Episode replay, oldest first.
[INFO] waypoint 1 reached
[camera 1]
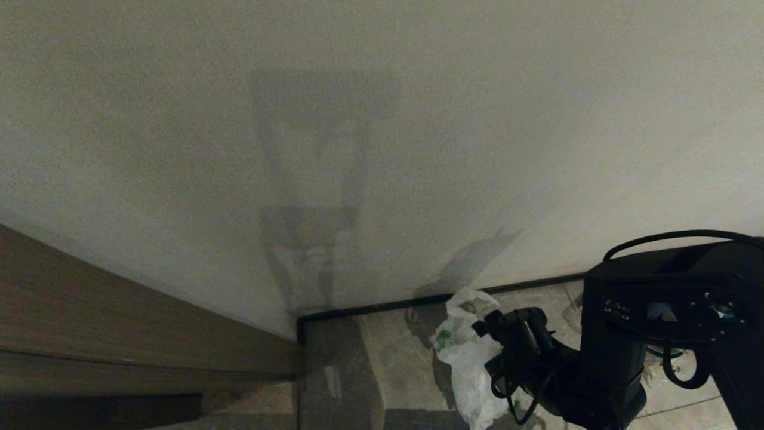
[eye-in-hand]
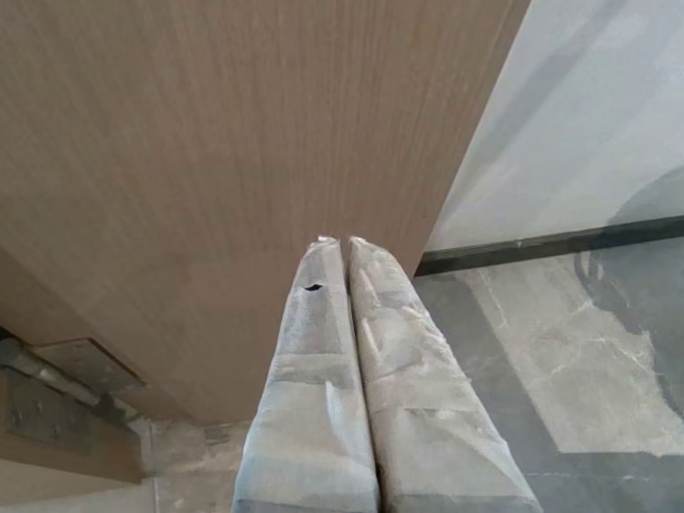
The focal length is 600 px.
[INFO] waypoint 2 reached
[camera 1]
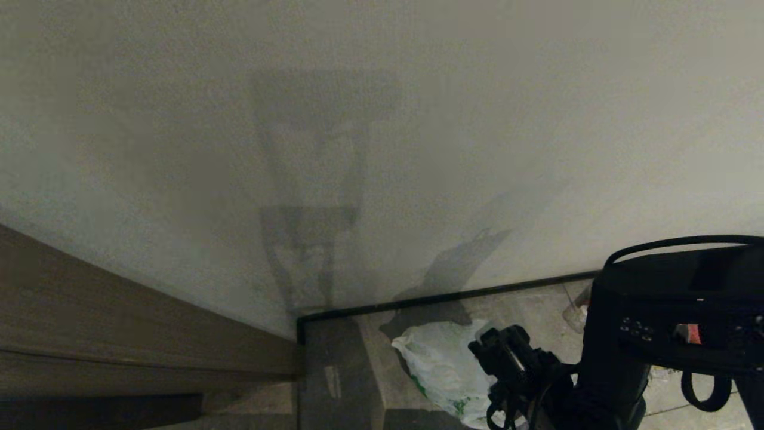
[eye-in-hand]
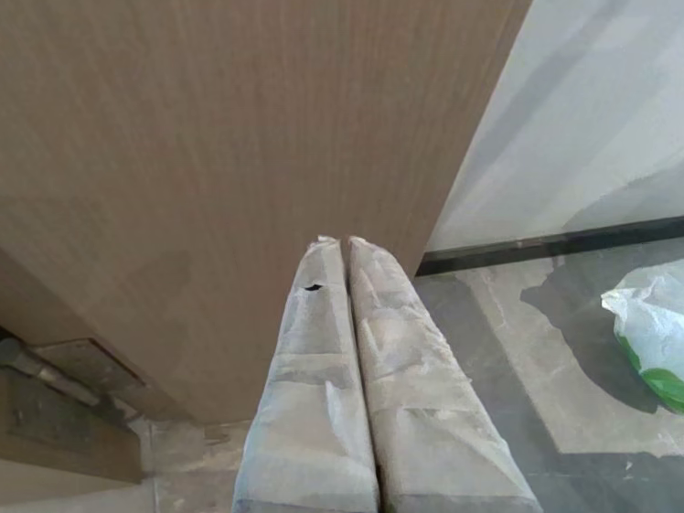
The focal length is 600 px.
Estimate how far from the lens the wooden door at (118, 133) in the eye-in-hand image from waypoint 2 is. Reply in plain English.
The wooden door at (118, 133) in the eye-in-hand image from waypoint 2 sits about 0.176 m away.
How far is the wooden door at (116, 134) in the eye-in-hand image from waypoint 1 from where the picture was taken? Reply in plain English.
I'd say 0.177 m.
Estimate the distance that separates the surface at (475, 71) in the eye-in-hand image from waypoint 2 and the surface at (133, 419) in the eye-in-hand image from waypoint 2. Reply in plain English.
Estimated: 0.558 m.
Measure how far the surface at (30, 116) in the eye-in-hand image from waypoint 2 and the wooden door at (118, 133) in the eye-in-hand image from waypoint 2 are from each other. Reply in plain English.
Somewhere around 0.025 m.
